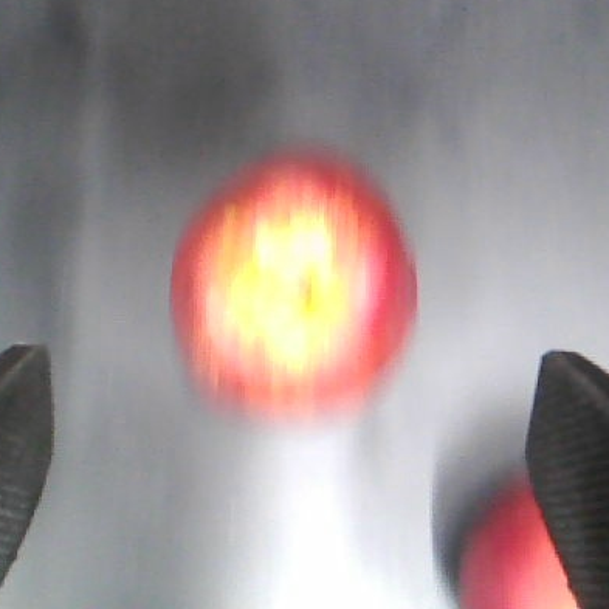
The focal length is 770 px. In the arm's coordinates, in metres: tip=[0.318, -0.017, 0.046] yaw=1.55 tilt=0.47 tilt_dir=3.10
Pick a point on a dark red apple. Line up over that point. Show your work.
Dark red apple: at (293, 275)
Going straight down, the gripper lands at: (290, 362)
Error right in the image ≈ 0.001 m
Error up in the image ≈ 0.022 m
Image right, in the arm's axes = (cos(yaw), sin(yaw)) = (cos(1.55), sin(1.55)) = (0.021, 1.000)
Image up, in the arm's axes = (-sin(yaw), cos(yaw)) = (-1.000, 0.021)
Move = error right * image right + error up * image up = 0.001 * (0.021, 1.000) + 0.022 * (-1.000, 0.021) = (-0.022, 0.001) m
New position = tip + move = (0.318, -0.017) + (-0.022, 0.001) = (0.296, -0.016) m
Distance to move = sqrt((-0.022)^2 + 0.001^2) = 0.022 m
Lined up to begin with (within 0.02 m)? 0.022 >= 0.02, so no
